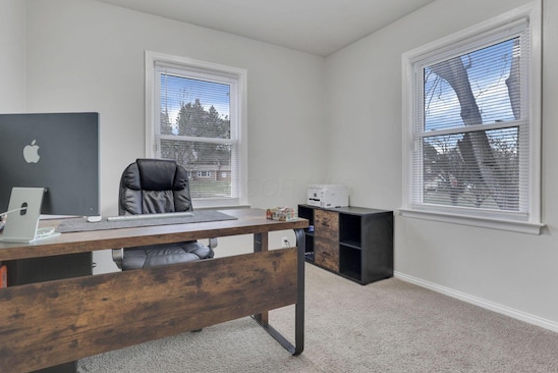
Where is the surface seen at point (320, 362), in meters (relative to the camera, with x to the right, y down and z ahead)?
(0.24, 1.02, 1.78)

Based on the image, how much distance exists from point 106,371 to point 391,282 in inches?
97.6

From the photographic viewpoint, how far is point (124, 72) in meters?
3.00

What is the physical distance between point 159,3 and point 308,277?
3.03 m

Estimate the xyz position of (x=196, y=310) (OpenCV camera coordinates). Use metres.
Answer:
(-0.42, 0.64, 1.60)

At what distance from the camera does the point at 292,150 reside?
12.9ft

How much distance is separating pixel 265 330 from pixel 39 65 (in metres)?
2.87

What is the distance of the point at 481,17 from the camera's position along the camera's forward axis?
96.1 inches

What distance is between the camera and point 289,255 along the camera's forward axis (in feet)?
6.04

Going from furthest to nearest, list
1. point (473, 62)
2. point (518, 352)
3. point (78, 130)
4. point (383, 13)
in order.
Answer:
point (383, 13), point (473, 62), point (518, 352), point (78, 130)

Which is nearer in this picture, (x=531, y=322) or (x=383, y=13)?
(x=531, y=322)

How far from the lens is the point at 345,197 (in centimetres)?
369

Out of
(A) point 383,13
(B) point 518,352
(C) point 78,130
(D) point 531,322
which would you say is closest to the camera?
(C) point 78,130

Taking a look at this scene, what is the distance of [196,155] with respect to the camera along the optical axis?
3.39 m

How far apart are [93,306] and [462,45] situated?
10.5 ft

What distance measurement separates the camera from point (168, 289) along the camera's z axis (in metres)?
1.53

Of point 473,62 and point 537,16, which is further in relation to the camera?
point 473,62

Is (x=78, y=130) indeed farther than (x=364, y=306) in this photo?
No

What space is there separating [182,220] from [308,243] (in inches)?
92.7

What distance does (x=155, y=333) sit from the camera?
151 cm

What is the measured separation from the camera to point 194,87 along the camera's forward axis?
11.1 feet

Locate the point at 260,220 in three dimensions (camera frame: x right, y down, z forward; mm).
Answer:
(-110, 203, 1838)

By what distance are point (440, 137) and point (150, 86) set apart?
2.84m
